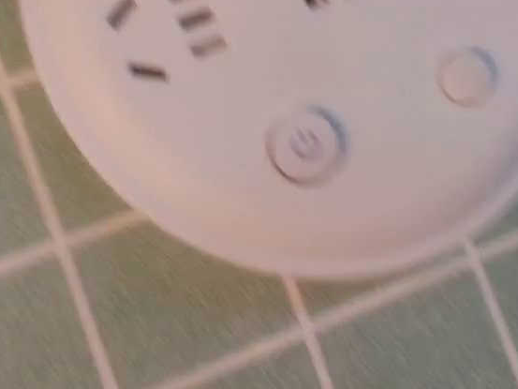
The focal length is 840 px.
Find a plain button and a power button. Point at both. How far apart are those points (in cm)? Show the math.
Plain button: at (468, 76), depth ~ 18.7 cm
Power button: at (306, 144), depth ~ 17.6 cm
Gap in the image plane ~ 3.8 cm
Depth gap = 18.7 - 17.6 = 1.1 cm
Total distance = sqrt(gap in the image plane**2 + depth gap**2) = sqrt(3.8**2 + 1.1**2) = 4.0 cm
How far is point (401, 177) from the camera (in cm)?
18.1
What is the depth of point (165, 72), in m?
0.173
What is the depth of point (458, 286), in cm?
21.1
